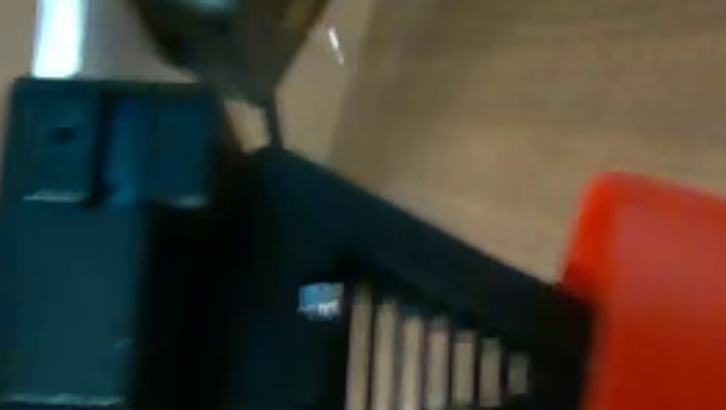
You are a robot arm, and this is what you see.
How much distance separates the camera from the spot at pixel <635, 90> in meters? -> 0.402
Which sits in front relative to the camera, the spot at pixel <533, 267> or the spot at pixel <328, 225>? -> spot at pixel <328, 225>
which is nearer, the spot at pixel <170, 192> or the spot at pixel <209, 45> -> spot at pixel <170, 192>
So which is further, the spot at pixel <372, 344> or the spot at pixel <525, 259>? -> spot at pixel <525, 259>
